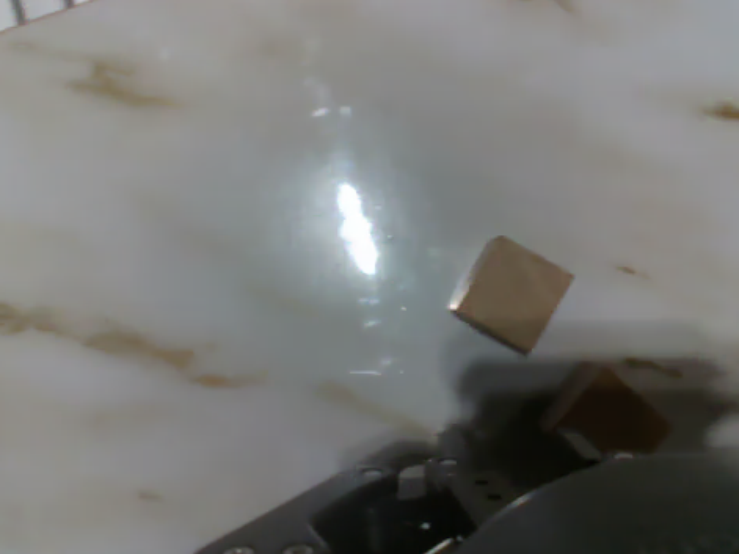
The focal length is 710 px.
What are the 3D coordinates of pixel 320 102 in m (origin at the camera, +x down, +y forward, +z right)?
(-0.066, 0.271, -0.018)

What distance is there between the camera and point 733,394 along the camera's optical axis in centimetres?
25.9

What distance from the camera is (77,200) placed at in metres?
0.27

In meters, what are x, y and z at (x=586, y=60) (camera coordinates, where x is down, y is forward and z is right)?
(-0.082, 0.267, 0.082)

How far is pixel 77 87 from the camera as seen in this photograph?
0.906ft

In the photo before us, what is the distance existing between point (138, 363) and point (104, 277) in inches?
1.38

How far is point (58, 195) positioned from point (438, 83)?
150mm

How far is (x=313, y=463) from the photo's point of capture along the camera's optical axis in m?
0.27

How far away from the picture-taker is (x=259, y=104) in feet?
0.89

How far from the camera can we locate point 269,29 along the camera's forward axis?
0.897 feet

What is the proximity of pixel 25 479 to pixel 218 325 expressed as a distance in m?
0.09

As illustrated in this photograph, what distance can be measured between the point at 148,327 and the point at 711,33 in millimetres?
239

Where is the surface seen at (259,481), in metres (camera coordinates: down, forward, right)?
(0.076, 0.266, -0.041)

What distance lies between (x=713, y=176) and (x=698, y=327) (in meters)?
0.06

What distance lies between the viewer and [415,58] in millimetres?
270

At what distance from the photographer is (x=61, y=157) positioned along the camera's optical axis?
0.902 ft

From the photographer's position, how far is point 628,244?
26.3 cm

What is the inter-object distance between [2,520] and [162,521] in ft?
0.20
